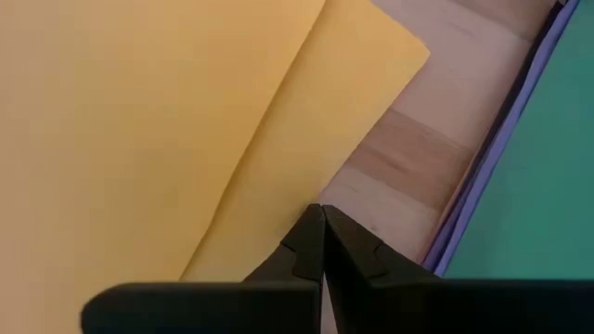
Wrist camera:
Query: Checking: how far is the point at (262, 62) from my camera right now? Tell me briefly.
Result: The camera is separated from the point at (262, 62) by 121 millimetres.
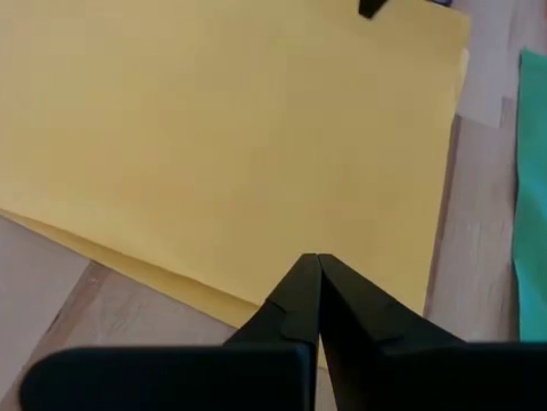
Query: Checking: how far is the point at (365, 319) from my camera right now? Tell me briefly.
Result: The camera is separated from the point at (365, 319) by 67 millimetres.
